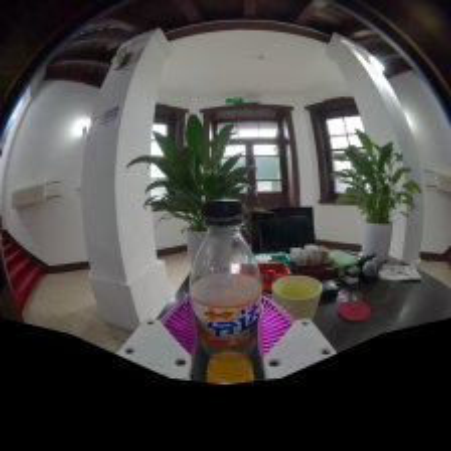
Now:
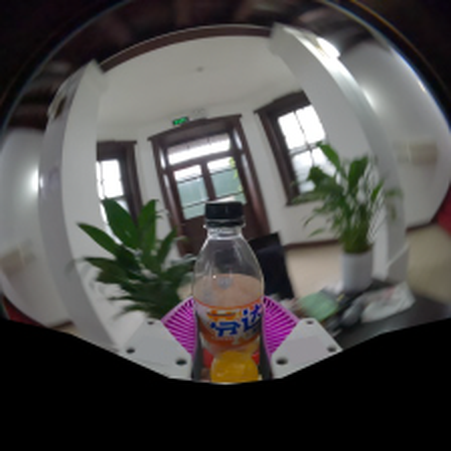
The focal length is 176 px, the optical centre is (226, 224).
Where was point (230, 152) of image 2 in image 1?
[276, 139]
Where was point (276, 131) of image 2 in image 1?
[323, 130]
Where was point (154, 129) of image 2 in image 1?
[207, 103]
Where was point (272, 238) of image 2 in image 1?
[306, 210]
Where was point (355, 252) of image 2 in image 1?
[376, 222]
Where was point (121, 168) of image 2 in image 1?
[169, 133]
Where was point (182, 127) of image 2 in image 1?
[234, 107]
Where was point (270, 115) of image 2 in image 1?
[320, 115]
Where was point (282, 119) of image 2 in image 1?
[331, 121]
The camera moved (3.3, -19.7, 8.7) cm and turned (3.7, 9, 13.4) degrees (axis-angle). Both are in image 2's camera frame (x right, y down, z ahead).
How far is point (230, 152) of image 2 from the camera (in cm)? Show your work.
Match in image 1: (276, 139)
Lens distortion: too large to triangulate
Estimated depth: about 333.9 cm
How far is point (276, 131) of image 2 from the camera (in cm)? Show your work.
Match in image 1: (323, 130)
Lens distortion: too large to triangulate
Estimated depth: about 293.7 cm
